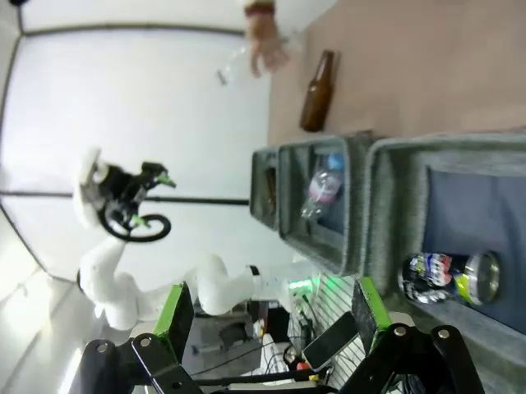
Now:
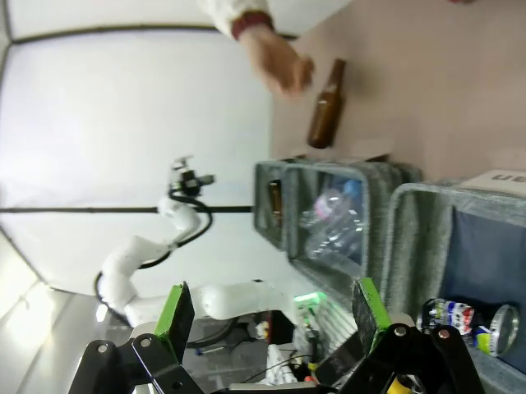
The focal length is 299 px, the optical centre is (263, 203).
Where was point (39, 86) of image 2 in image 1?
[48, 77]
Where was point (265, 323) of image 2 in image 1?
[262, 321]
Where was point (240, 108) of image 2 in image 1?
[241, 105]
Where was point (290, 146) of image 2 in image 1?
[286, 136]
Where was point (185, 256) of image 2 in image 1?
[183, 243]
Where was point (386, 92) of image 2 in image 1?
[370, 74]
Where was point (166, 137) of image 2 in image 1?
[169, 130]
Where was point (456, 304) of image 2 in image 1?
[435, 255]
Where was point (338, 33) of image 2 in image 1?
[330, 26]
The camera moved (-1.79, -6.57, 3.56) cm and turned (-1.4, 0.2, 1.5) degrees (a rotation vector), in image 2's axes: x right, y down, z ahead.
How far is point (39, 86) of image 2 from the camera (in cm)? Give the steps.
Match in image 1: (48, 77)
Lens distortion: too large to triangulate
Depth by eye ~ 109.9 cm
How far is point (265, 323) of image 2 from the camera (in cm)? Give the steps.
Match in image 1: (262, 321)
Lens distortion: too large to triangulate
Depth by eye ~ 231.7 cm
